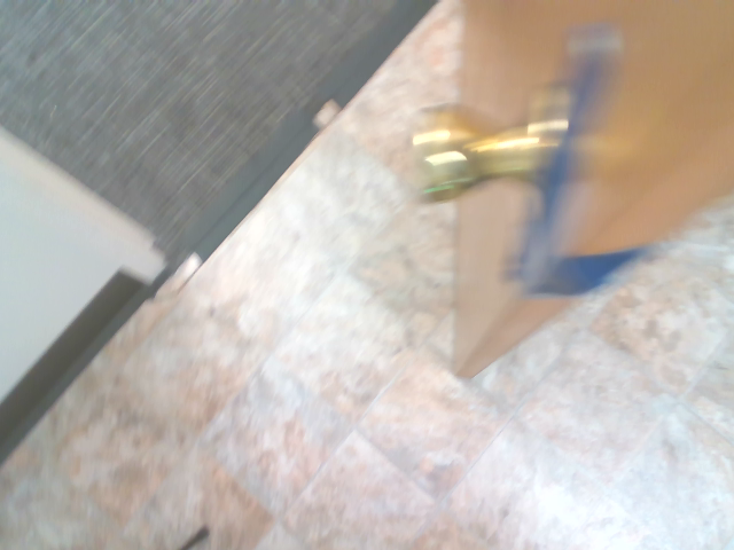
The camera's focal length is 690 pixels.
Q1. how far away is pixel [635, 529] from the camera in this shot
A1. 1.22 m

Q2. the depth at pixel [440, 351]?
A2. 1.30 m

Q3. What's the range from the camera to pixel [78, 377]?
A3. 1.33 m

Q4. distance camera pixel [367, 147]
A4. 1.39 m

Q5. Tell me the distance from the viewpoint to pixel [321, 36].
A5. 1.48 m

